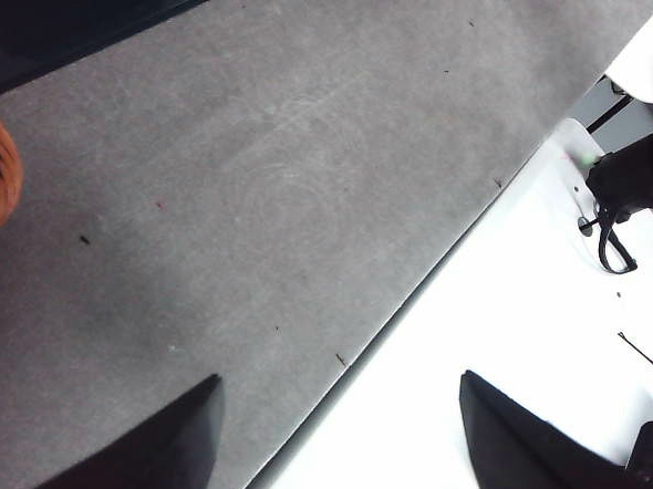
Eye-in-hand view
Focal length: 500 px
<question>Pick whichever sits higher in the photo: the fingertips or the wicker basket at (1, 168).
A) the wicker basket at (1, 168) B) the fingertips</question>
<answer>A</answer>
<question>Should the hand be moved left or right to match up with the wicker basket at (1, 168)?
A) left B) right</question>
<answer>A</answer>
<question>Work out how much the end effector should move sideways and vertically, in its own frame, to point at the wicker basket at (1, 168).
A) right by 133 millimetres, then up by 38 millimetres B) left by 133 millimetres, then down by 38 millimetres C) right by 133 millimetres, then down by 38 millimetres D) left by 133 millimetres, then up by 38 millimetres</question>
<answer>D</answer>
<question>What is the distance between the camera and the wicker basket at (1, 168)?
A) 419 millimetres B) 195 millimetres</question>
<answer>B</answer>
